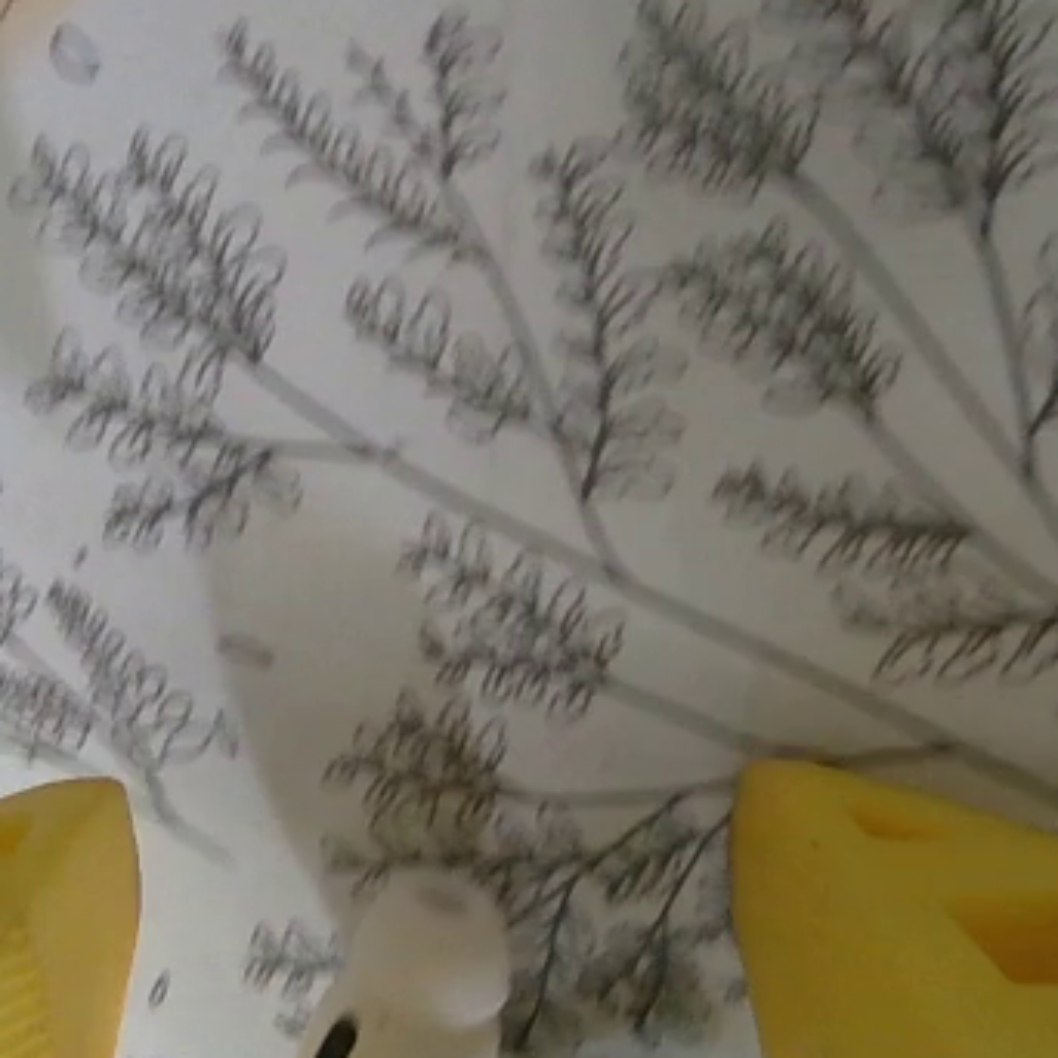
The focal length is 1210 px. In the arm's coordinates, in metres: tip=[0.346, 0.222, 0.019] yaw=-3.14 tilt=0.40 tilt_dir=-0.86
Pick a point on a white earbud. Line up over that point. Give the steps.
White earbud: pixel (400, 1040)
Spot straight below the gripper: (454, 796)
Offset right in the image ≈ -0.003 m
Offset up in the image ≈ -0.017 m
Image right, in the arm's axes = (cos(yaw), sin(yaw)) = (cos(-3.14), sin(-3.14)) = (-1.000, -0.002)
Image up, in the arm's axes = (-sin(yaw), cos(yaw)) = (0.002, -1.000)
Move = offset right × image right + offset up × image up = -0.003 × (-1.000, -0.002) + (-0.017) × (0.002, -1.000) = (0.003, 0.017) m
New position = tip + move = (0.346, 0.222) + (0.003, 0.017) = (0.349, 0.239) m
Length of the move = √(0.003² + 0.017²) = 0.017 m
Lined up already (within 0.02 m)? 0.017 < 0.02, so yes
